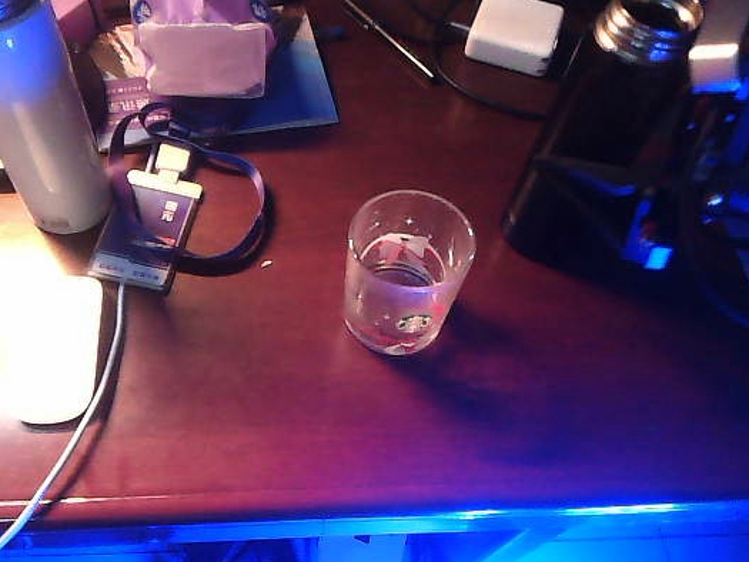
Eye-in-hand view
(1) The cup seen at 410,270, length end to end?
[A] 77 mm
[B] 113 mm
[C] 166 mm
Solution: B
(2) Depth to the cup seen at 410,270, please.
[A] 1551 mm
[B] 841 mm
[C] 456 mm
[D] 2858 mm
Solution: C
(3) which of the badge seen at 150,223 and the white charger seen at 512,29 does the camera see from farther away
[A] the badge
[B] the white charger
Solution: B
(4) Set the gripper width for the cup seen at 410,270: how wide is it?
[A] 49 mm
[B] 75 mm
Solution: B
